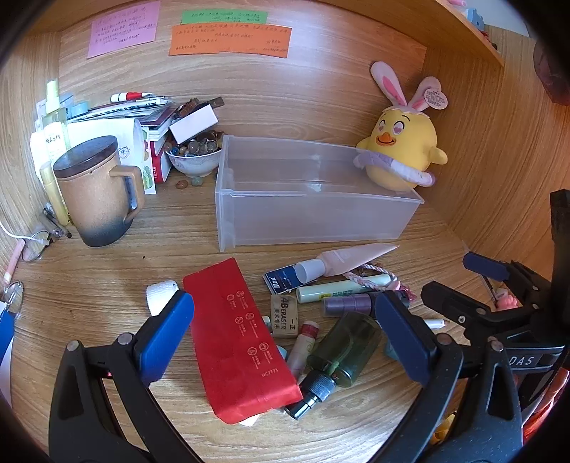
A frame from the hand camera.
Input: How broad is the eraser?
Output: approximately 2.4 centimeters
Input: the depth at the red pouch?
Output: approximately 13.1 centimeters
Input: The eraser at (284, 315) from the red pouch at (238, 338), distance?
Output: approximately 5.6 centimeters
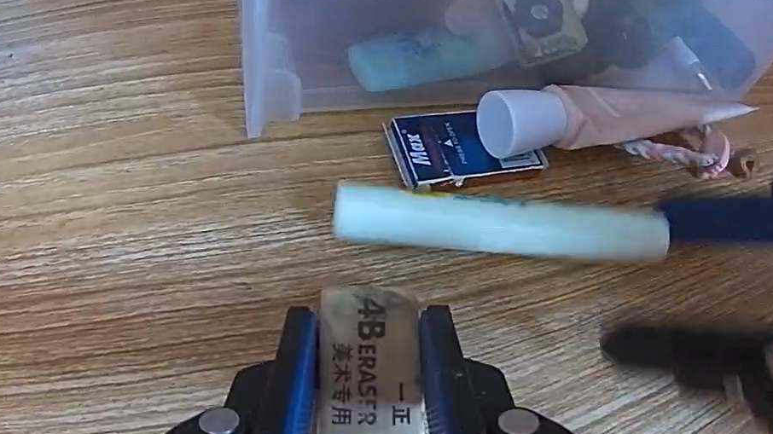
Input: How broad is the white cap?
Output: approximately 1.9 centimeters
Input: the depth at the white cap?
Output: approximately 15.1 centimeters
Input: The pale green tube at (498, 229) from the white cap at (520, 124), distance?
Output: approximately 3.3 centimeters
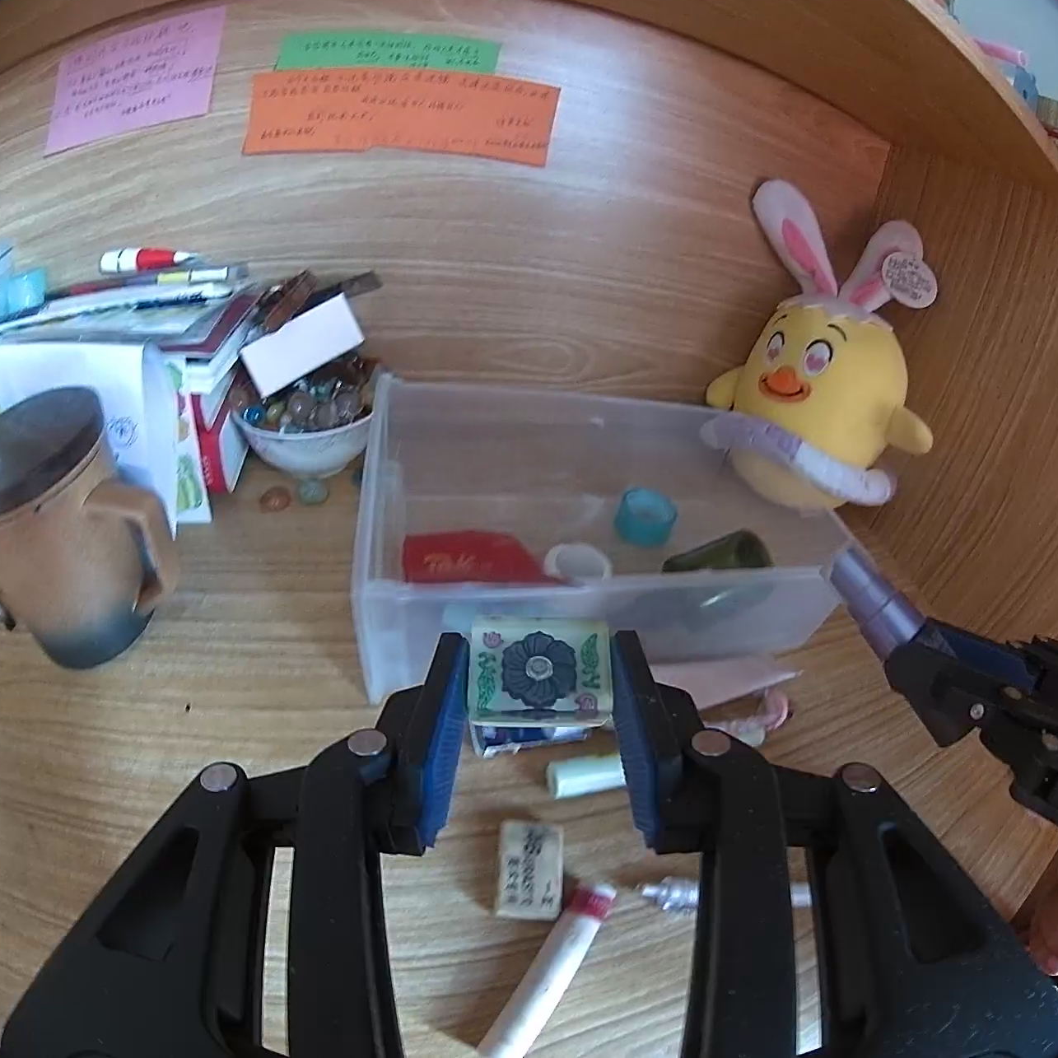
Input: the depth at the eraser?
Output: approximately 15.5 centimeters
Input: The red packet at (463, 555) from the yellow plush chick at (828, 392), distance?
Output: approximately 28.1 centimeters
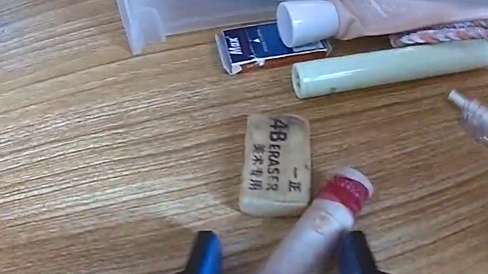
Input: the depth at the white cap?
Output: approximately 16.8 centimeters
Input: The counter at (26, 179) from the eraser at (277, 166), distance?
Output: approximately 10.7 centimeters
